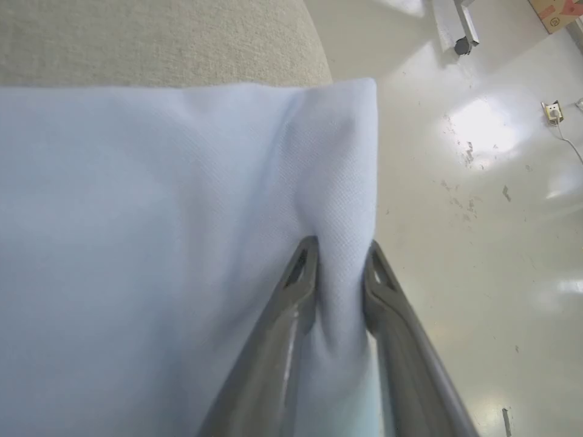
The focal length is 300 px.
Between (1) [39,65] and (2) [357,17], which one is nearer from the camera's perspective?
(1) [39,65]

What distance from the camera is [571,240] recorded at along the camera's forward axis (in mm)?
1131

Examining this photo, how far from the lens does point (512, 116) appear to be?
3.753 feet

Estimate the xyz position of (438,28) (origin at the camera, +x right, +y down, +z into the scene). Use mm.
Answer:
(535, -698, 1033)

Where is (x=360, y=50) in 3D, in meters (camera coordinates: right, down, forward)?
(0.192, -0.465, 0.811)

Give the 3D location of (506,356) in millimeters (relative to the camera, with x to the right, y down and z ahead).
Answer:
(624, 403, 799)

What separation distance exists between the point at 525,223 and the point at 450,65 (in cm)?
63.8

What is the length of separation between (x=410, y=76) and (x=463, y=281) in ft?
2.093

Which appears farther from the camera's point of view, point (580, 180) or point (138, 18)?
point (580, 180)

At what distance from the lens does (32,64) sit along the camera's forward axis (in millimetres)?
130

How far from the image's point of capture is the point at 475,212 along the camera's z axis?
0.890m

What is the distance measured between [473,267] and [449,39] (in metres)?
0.854

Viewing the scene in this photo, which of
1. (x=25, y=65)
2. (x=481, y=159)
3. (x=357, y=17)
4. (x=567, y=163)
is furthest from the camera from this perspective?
(x=567, y=163)

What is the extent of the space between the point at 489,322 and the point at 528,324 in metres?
0.212

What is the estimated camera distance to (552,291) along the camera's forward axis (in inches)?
38.67

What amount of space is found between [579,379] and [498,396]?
0.520 metres

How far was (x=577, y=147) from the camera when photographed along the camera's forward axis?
1.399m

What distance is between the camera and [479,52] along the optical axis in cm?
114.7

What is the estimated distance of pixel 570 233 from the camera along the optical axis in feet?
3.746

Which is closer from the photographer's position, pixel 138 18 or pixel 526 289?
pixel 138 18

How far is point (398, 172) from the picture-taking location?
784 millimetres

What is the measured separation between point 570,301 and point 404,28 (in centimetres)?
117.9

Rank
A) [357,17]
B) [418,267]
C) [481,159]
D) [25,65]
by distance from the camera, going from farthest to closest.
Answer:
[481,159] > [357,17] > [418,267] > [25,65]
